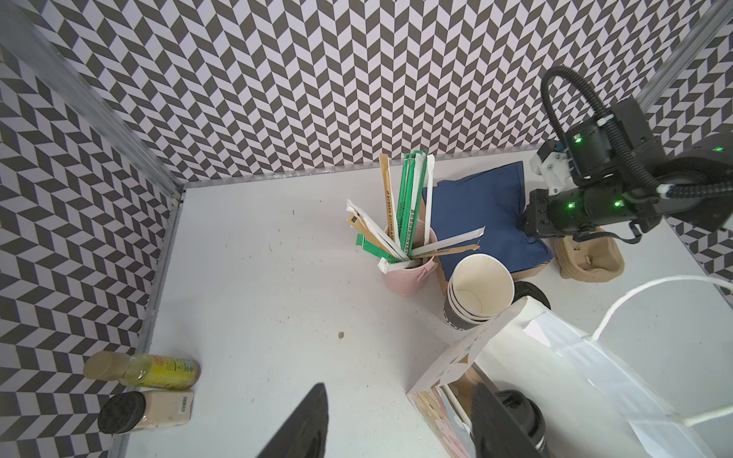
**How far is the point at 576,297 from where the picture was taken?
Options: 20 inches | 6 inches | 11 inches | 38 inches**
20 inches

**Give the range difference of the point at 103,316 relative to the point at 573,333.
Options: 8 inches | 12 inches**
8 inches

**checking depth order, the point at 431,247 or the point at 207,113 nearer the camera?
Options: the point at 207,113 | the point at 431,247**
the point at 431,247

**I'm checking: the point at 199,295 further than 50 inches from the camera?
Options: No | Yes**
No

**Depth to the point at 654,356, please.
Options: 39 inches | 19 inches**
19 inches

**dist the point at 576,297 to the point at 573,333?
Options: 27 inches | 14 inches**
14 inches

